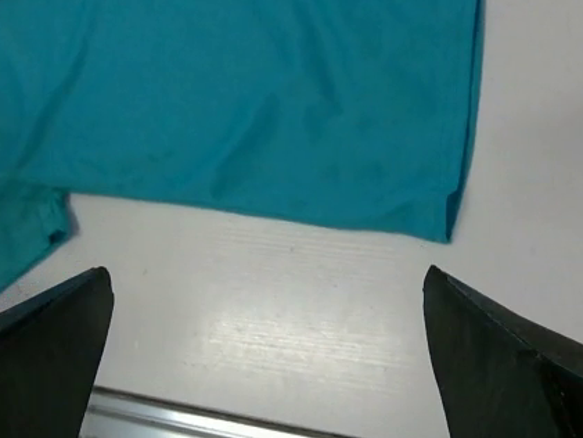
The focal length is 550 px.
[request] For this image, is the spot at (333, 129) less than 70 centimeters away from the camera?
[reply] yes
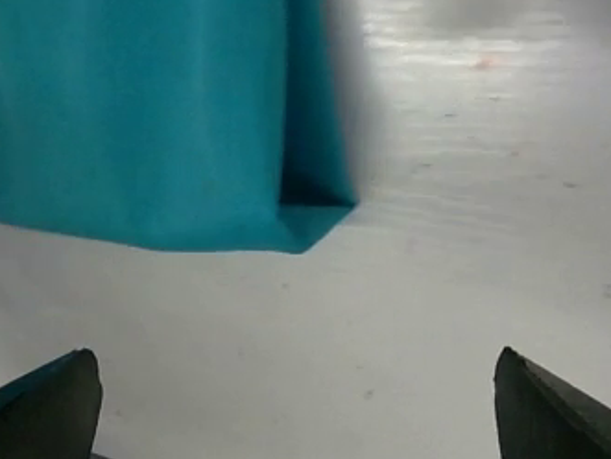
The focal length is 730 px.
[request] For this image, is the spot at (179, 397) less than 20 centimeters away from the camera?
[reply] no
